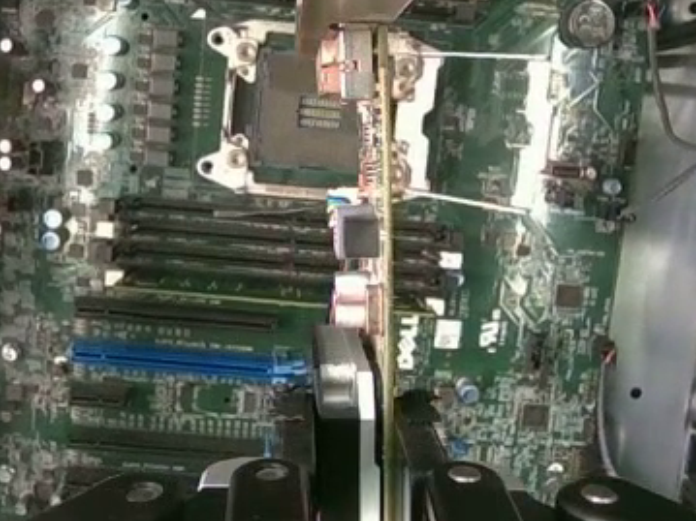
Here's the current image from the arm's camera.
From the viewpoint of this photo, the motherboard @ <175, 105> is 33 cm away.
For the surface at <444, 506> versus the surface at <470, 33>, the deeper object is the surface at <470, 33>.
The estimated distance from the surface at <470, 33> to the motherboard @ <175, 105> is 13 cm.
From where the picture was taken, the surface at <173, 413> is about 36 cm away.
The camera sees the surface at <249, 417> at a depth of 36 cm.
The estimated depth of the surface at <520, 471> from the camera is 37 cm.
